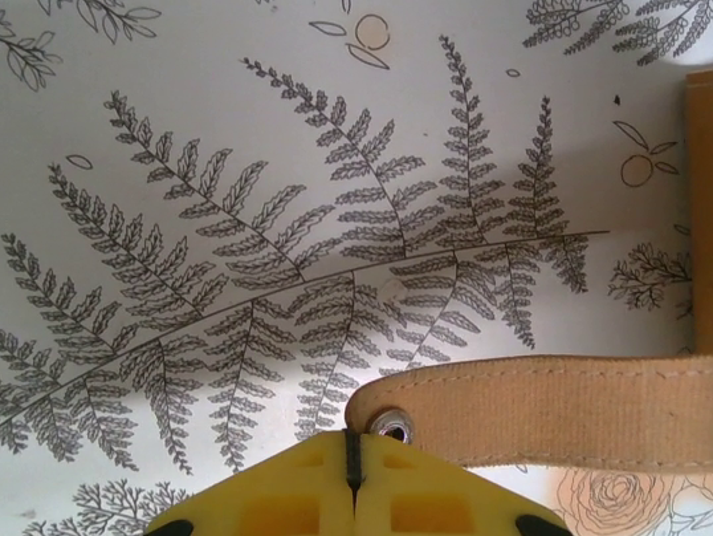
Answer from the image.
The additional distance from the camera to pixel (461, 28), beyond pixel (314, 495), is 4.6 centimeters.
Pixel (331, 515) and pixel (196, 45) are 9.3 centimeters apart.
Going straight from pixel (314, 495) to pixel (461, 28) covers 9.9 centimeters.
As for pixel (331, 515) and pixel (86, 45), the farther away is pixel (86, 45).
